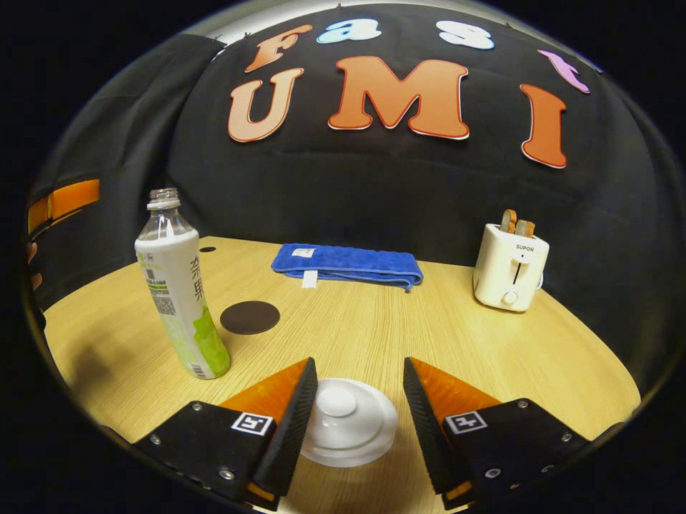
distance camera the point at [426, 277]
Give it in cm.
It's 53.7 centimetres away.
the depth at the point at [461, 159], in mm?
It's 482 millimetres away.
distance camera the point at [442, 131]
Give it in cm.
The point at [442, 131] sits about 46.6 centimetres away.
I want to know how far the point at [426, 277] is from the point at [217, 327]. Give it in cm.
47.1 centimetres or so.
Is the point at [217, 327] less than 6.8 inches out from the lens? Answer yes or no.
No.
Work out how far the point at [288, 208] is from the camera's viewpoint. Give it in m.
About 0.683 metres from the camera.
